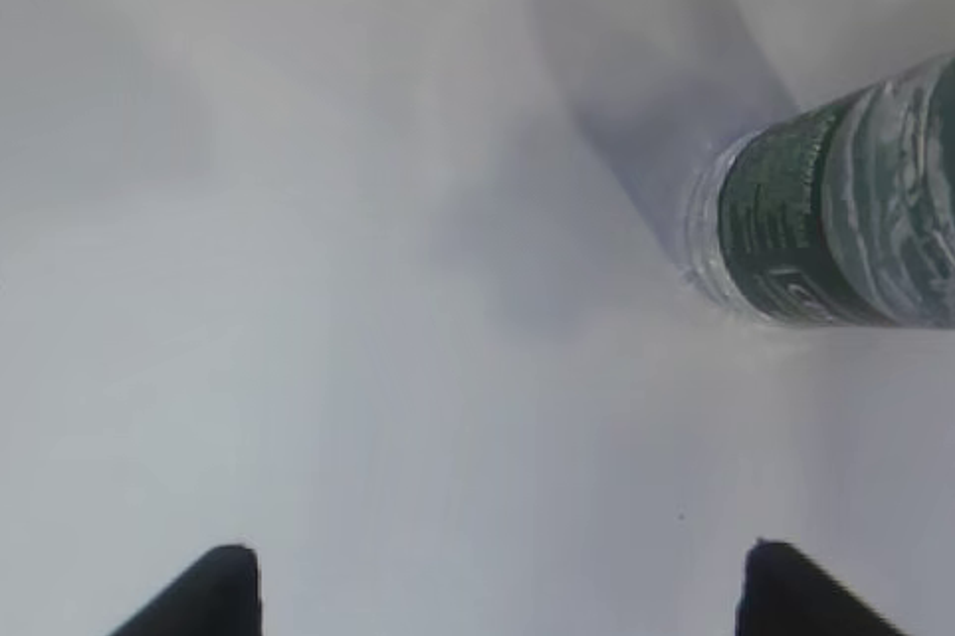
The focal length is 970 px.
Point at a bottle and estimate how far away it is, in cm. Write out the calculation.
Location: (944, 197)
Opposite edges: (900, 76), (900, 325)
Size in pixels = 325 − 76 = 249 px
Real size ≈ 5.1 cm
Distance = focal length × real size / size in pixels = 970 × 5.1 / 249 = 19.9 cm
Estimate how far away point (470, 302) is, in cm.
27.6
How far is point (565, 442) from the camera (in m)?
0.282
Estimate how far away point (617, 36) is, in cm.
28.1
